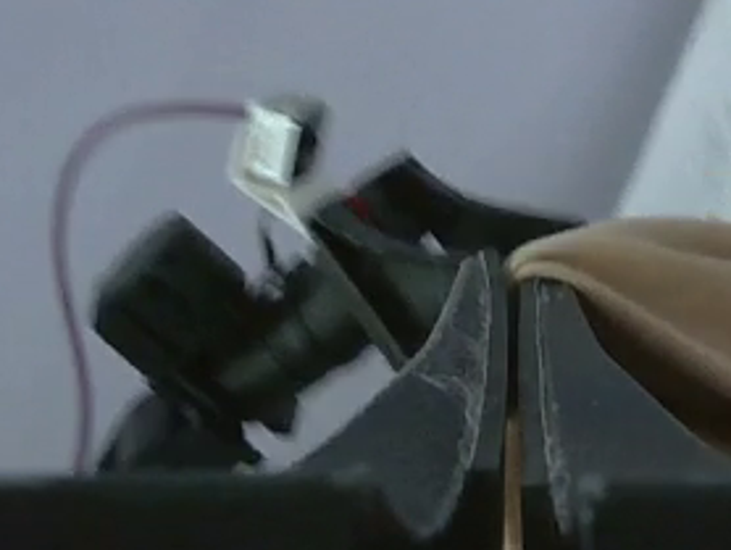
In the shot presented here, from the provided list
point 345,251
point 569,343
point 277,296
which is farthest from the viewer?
point 277,296

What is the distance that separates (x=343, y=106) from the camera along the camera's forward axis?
0.91 meters

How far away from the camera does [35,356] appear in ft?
2.96

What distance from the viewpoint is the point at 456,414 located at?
3.60 inches

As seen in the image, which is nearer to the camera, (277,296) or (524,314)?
(524,314)

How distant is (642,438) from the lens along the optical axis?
84 mm

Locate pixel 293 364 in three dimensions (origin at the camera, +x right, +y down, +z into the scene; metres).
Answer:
(-0.035, 0.045, 0.555)

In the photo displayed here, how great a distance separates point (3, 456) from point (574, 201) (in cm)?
54.0

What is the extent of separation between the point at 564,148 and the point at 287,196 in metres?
0.52

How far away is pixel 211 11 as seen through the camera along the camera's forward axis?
0.86 m

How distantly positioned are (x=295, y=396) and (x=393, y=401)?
0.48 meters

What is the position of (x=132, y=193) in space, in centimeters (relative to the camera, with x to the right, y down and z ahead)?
(-18.6, -6.9, 87.5)

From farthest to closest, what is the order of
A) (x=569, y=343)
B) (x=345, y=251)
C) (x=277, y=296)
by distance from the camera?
(x=277, y=296), (x=345, y=251), (x=569, y=343)

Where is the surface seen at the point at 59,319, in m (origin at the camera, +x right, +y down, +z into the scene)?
(-0.245, 0.033, 0.898)

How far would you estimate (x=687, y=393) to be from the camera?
0.473 feet

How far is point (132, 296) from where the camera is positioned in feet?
1.77

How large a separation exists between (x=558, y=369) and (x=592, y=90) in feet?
2.96

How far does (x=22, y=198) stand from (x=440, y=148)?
1.145 feet

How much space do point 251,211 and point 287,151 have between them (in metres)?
0.41

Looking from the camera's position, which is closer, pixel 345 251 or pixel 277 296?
pixel 345 251

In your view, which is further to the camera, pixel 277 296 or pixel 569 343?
pixel 277 296

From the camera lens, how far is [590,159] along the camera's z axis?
976 millimetres

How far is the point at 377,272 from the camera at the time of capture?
0.49m
